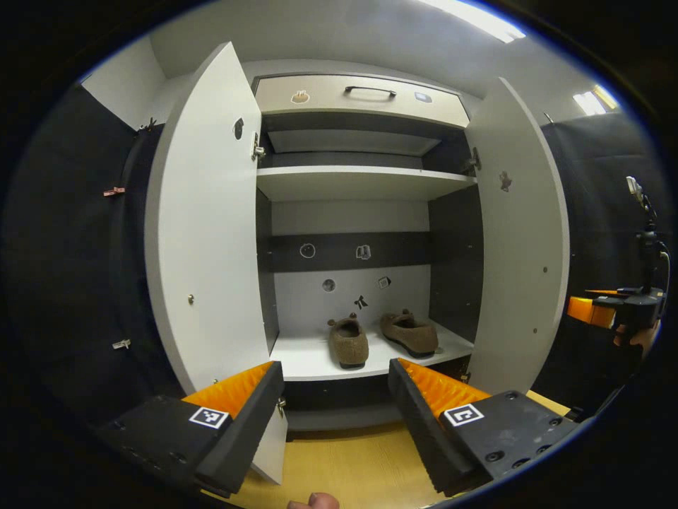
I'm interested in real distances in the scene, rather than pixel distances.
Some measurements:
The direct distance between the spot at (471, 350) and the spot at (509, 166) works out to 47.0 centimeters.
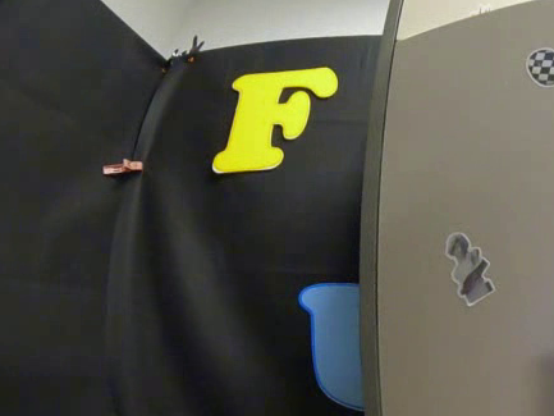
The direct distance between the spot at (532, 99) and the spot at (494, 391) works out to 27.8 centimeters.
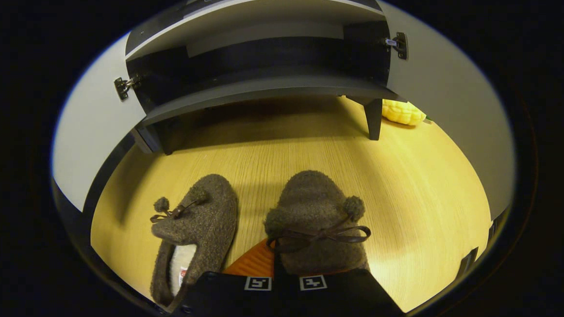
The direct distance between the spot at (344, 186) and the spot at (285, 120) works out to 22.6 centimeters.
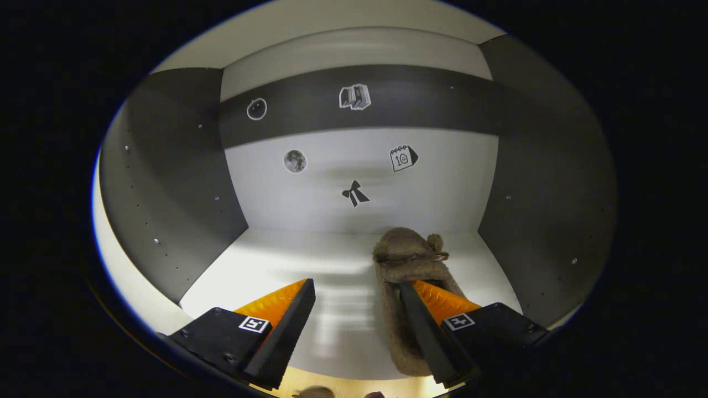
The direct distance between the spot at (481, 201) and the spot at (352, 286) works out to 27.1 centimeters.
